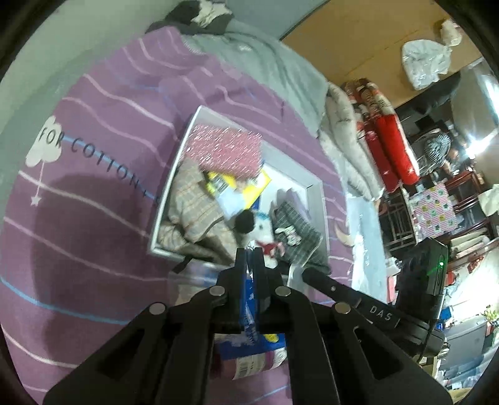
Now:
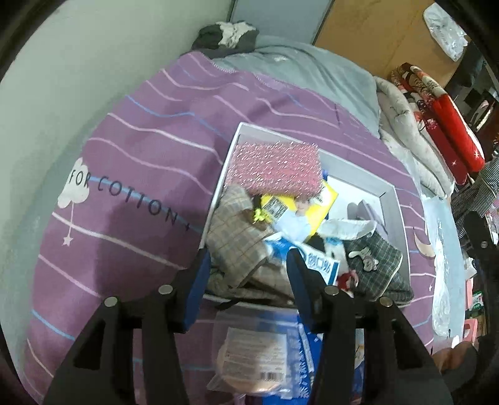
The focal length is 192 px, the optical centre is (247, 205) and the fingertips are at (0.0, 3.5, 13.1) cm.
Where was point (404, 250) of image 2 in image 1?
[323, 234]
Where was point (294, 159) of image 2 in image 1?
[240, 145]
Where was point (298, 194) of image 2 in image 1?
[239, 175]
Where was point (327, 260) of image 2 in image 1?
[255, 230]
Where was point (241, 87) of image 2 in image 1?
[206, 72]
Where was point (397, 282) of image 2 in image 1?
[317, 257]
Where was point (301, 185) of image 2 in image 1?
[243, 168]
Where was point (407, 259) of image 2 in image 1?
[326, 243]
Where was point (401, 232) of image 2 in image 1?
[322, 220]
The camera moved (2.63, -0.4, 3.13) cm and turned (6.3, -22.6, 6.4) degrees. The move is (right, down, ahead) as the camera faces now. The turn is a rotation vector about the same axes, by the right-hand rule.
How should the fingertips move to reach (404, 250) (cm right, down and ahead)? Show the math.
Match in image 1: (323, 234)
Lens distortion: too large to triangulate
Estimated depth ≈ 19.7 cm
Right of the camera ≈ 22.1 cm
Down from the camera ≈ 6.4 cm
From the fingertips = (right, down, depth) − fingertips = (22.1, 6.4, 19.7) − (0.0, 3.5, 13.1) = (22.1, 2.9, 6.6) cm
Between the fingers? no
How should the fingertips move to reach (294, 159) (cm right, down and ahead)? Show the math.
Match in image 1: (240, 145)
Lens distortion: too large to triangulate
Estimated depth ≈ 20.0 cm
Right of the camera ≈ 5.2 cm
Down from the camera ≈ -4.9 cm
From the fingertips = (right, down, depth) − fingertips = (5.2, -4.9, 20.0) − (0.0, 3.5, 13.1) = (5.2, -8.4, 6.9) cm
Between the fingers? no
